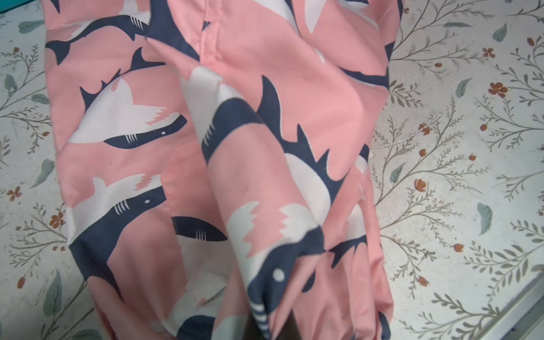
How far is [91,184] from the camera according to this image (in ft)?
0.650

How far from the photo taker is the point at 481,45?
271 millimetres

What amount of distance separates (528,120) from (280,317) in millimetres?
318

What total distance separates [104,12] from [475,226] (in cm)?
42.6

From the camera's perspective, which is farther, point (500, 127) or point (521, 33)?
point (521, 33)

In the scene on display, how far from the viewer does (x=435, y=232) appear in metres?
0.201

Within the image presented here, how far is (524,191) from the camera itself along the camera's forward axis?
215 mm

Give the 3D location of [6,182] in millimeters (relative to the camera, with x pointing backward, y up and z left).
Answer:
(-205, -11, 241)

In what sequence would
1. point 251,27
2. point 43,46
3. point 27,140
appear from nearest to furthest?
1. point 251,27
2. point 27,140
3. point 43,46

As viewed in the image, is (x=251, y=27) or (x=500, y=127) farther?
(x=500, y=127)

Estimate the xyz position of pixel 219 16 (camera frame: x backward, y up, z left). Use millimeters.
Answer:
(-111, 67, 25)

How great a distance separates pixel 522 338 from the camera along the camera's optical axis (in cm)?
17.6

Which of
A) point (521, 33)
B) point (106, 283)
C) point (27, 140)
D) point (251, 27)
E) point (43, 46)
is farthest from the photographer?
point (521, 33)

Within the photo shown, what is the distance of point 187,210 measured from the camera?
195 millimetres

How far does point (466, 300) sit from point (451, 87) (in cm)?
19.4

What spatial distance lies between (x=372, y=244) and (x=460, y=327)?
90 mm

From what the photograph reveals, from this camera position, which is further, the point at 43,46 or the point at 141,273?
the point at 43,46

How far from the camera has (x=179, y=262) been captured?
18.2cm

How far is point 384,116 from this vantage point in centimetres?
23.8

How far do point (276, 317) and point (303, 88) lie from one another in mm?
97

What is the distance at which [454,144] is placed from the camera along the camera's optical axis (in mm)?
230

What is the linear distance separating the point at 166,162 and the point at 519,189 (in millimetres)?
324

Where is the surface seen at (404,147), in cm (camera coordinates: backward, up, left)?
(-22.7, 2.0, -12.7)
